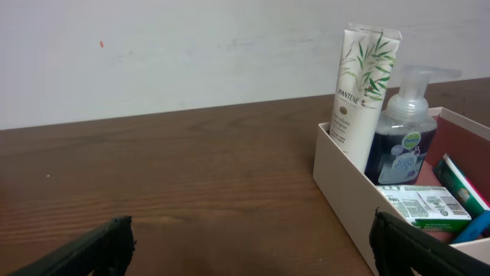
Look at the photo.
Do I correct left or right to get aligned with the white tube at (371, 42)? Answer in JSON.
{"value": "right"}
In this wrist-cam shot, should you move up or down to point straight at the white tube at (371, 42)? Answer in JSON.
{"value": "up"}
